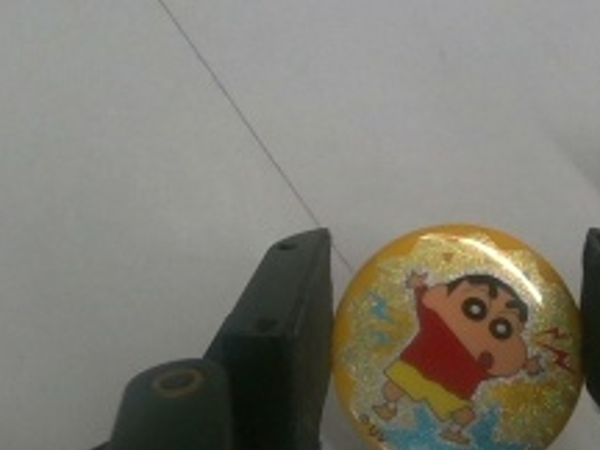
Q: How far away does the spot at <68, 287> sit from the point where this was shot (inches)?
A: 5.9in.
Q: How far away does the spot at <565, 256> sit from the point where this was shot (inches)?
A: 5.3in.
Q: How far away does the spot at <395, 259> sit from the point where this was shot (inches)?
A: 3.3in.
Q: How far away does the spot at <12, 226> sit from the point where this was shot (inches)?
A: 6.1in.
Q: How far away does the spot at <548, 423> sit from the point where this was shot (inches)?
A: 3.0in.
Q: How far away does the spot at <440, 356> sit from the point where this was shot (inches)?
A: 3.2in.
